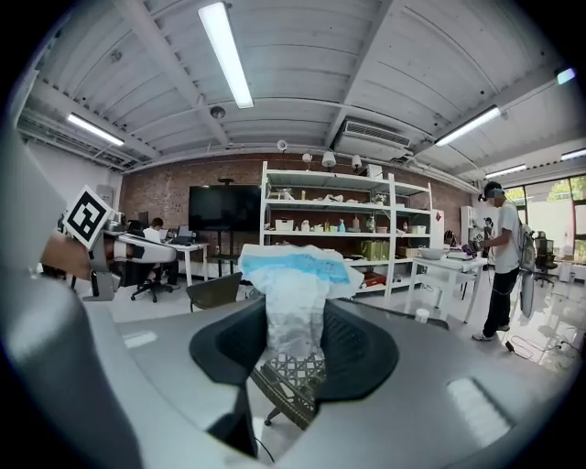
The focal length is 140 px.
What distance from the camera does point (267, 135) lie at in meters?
2.366

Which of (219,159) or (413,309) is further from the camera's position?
(219,159)

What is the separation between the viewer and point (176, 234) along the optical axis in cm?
208.4

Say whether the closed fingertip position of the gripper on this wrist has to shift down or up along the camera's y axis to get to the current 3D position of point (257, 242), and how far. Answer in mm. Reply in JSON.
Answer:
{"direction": "down", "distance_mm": 155}

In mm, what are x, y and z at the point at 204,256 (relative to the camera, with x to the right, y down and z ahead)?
(-1673, 465, 2266)

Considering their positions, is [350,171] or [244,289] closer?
[244,289]

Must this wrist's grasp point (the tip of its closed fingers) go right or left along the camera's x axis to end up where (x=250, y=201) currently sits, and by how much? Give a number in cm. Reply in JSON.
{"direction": "left", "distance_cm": 66.6}

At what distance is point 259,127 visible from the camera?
7.018ft

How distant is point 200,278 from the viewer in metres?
2.333

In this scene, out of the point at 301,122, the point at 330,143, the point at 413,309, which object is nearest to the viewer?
the point at 413,309

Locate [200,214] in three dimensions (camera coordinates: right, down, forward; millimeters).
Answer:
(-1484, -251, 1900)

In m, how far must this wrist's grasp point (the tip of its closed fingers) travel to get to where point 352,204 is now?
1.988

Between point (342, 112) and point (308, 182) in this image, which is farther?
point (308, 182)

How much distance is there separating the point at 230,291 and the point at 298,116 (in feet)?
8.559

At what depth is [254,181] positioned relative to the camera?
2434mm

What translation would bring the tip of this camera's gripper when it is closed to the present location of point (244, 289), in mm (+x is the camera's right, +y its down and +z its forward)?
(-715, 783, 1727)

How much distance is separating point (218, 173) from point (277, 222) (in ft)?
5.740

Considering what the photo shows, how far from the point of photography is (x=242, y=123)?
1980mm

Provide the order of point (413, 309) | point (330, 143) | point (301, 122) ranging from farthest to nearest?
1. point (330, 143)
2. point (301, 122)
3. point (413, 309)

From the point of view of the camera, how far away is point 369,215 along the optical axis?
2.518m

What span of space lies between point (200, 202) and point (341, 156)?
260.6 centimetres

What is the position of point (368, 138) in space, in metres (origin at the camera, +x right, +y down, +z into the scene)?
(1.254, -1.577, 1.941)

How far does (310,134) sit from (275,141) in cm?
75.8

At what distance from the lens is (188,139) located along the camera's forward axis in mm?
2157

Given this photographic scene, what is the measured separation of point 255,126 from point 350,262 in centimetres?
281.1

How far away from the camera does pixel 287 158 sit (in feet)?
8.107

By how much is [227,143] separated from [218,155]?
303 millimetres
